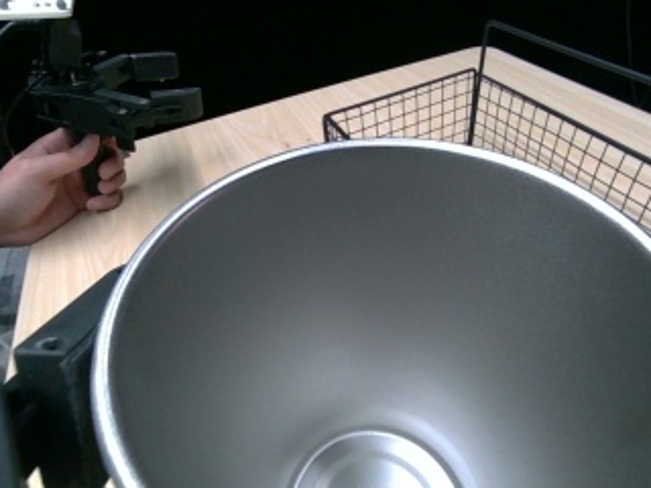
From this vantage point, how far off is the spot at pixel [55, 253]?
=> about 38.1 centimetres
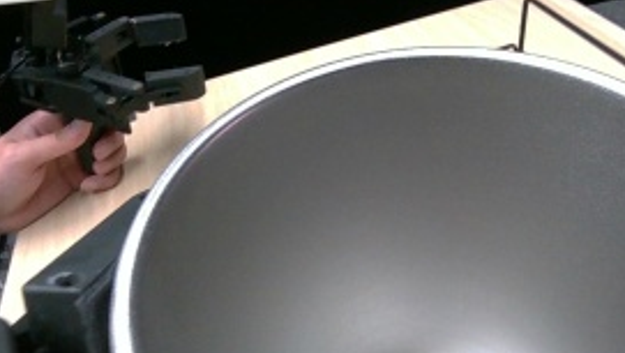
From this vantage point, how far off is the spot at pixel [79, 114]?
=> about 36.6 centimetres
